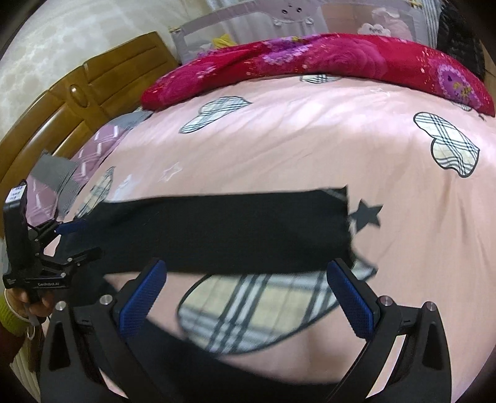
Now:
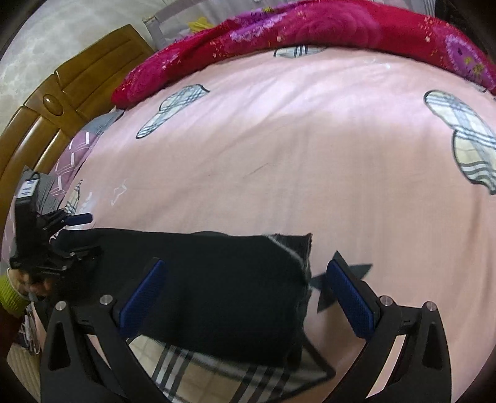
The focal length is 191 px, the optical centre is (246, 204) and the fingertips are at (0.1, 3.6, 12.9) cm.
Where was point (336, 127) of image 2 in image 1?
[355, 135]
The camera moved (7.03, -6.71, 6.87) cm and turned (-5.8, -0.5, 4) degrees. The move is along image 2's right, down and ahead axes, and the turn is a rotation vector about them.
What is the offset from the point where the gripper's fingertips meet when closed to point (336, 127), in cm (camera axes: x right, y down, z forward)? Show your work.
Same point in image 1: (355, 135)
Lens distortion: too large to triangulate
Depth ≈ 17.2 cm
Right of the camera ≈ 9.5 cm
Down from the camera ≈ -8.0 cm
Offset = (right, down, depth) − fingertips = (9.5, -8.0, 17.2) − (0.1, 3.6, 12.9) = (9.4, -11.6, 4.3) cm
Between the fingers? no
